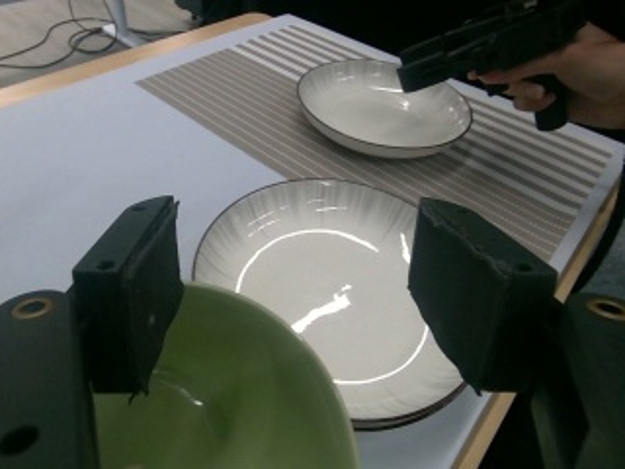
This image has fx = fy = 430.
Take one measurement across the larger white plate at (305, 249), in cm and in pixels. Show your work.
Actual size ≈ 18.1 cm
Opposite edges: (250, 193), (460, 386)
Size in the image = √((460 - 250)² + (386 - 193)²) = 285 px
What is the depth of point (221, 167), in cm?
39.4
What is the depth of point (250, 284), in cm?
28.5
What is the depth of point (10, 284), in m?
0.291
